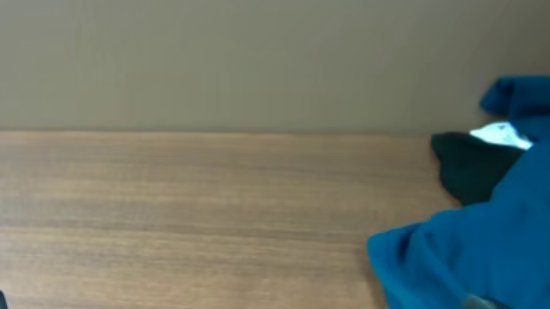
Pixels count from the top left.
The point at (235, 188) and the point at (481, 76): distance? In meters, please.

0.339

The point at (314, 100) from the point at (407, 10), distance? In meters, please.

0.155

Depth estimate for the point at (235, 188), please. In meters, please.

0.501

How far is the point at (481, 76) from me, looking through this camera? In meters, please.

0.591

